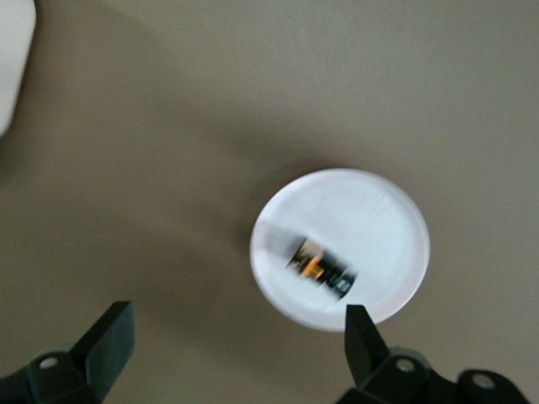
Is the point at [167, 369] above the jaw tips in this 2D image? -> No.
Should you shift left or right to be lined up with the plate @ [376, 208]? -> The answer is right.
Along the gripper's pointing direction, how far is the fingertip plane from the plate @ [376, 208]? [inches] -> The plate @ [376, 208] is 8.7 inches ahead.
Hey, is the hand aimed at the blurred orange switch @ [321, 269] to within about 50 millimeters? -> no
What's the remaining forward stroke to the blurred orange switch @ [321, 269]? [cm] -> The blurred orange switch @ [321, 269] is 20.1 centimeters ahead.
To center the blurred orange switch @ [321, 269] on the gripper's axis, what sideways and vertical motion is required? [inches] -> In the gripper's frame, pointing the fingers straight at the blurred orange switch @ [321, 269] calls for a shift of 2.7 inches right and 2.1 inches down.
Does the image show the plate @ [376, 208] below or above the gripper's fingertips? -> In the image, the plate @ [376, 208] is above the gripper's fingertips.
